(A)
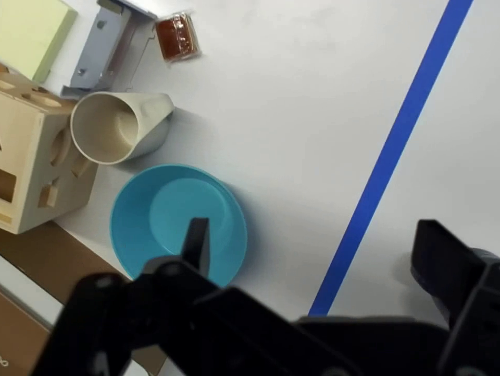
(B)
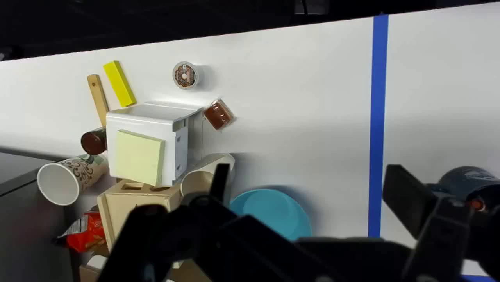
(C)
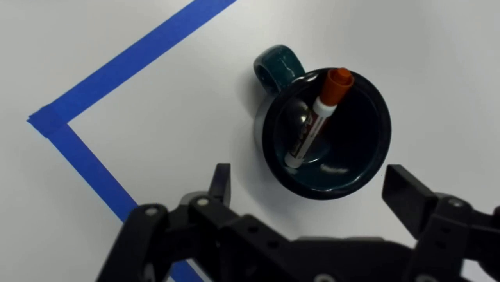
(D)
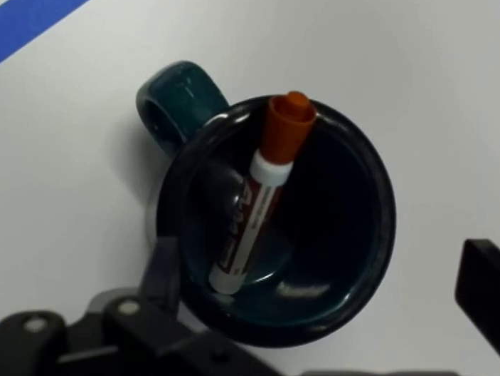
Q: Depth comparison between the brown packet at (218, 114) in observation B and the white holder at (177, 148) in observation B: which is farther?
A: brown packet
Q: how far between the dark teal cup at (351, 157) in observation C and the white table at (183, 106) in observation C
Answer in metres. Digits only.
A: 0.174
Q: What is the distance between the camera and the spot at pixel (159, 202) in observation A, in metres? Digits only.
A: 0.527
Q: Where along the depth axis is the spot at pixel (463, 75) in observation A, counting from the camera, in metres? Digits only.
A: 0.443
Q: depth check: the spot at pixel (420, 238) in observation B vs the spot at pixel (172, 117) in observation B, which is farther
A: spot at pixel (172, 117) in observation B
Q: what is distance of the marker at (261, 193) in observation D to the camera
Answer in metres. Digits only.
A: 0.234
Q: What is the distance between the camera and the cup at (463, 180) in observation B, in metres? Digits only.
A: 0.471
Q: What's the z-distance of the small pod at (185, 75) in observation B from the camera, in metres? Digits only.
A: 0.522
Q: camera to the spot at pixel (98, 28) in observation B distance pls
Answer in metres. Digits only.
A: 1.419
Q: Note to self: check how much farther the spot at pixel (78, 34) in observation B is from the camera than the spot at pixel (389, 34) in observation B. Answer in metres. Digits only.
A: 0.972
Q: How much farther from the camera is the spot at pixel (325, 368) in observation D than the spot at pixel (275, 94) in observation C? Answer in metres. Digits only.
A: 0.068
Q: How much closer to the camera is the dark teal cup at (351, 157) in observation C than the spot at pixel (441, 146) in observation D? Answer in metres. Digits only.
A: 0.075
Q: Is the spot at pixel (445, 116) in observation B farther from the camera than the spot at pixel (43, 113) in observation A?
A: Yes.
